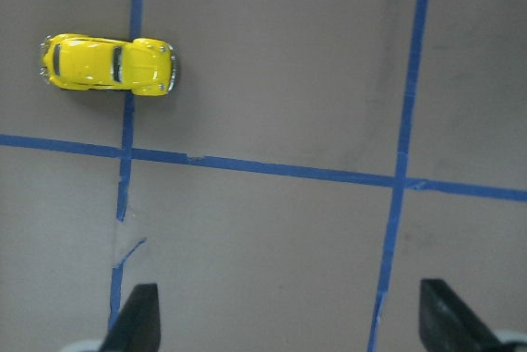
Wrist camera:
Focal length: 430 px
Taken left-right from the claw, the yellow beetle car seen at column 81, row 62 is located 15 centimetres to the left.
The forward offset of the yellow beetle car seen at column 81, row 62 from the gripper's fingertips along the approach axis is 19 centimetres.
